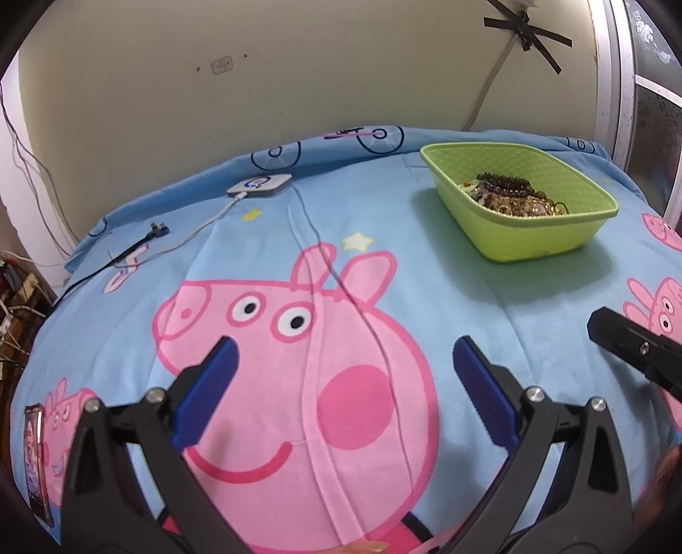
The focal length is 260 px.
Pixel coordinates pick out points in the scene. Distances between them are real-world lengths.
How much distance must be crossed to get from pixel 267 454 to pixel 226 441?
0.091ft

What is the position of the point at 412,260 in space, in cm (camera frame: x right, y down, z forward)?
(5.3, -0.8, 20.1)

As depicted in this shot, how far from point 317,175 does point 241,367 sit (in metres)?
0.29

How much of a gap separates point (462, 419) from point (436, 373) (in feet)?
0.10

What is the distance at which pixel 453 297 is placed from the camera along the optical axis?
0.17 meters

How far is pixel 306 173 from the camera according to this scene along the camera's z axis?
0.37 m

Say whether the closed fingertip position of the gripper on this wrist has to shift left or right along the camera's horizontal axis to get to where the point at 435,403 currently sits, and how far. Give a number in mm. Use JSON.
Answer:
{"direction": "right", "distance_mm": 48}

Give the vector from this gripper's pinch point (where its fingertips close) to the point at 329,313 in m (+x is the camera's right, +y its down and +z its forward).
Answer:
(-0.010, -0.006, 0.046)

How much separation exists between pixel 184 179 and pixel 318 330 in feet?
1.25

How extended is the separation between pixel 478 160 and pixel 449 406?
273 millimetres

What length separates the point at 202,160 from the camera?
36.5cm

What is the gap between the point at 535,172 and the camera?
9.76 inches

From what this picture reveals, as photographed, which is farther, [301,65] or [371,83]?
[371,83]

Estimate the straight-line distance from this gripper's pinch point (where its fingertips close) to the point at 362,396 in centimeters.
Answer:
3.5

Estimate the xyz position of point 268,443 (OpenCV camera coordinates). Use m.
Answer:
(-0.041, 0.094, 0.115)

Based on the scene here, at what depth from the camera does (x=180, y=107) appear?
297 millimetres

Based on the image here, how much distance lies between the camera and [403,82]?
0.32 metres

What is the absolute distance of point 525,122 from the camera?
1.125 ft

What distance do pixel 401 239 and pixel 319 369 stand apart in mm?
131

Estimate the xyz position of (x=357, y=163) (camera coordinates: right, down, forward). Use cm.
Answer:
(1.8, -15.5, 35.8)

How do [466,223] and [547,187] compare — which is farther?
[547,187]

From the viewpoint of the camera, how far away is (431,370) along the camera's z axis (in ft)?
0.44

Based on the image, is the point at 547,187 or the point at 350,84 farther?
the point at 350,84

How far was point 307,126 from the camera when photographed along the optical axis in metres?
0.36

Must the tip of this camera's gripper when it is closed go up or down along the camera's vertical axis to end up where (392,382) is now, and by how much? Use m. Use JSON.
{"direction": "down", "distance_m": 0.027}

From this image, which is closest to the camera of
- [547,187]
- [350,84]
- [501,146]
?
[547,187]

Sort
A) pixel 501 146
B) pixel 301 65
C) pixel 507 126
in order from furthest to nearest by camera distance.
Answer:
1. pixel 507 126
2. pixel 301 65
3. pixel 501 146
